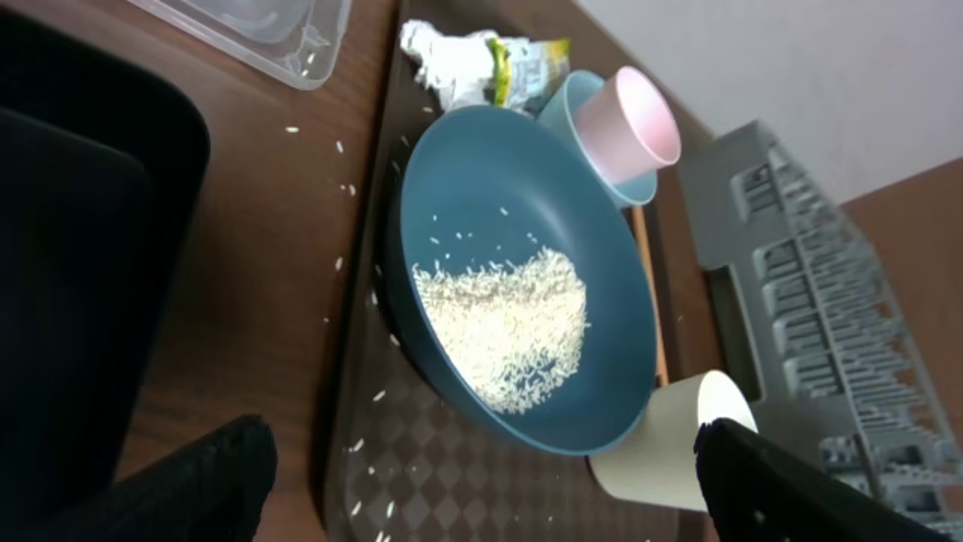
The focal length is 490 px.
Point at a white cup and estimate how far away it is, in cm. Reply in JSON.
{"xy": [643, 471], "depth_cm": 27.7}
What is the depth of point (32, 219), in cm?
16.3
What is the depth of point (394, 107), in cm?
30.1
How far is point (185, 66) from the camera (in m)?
0.22
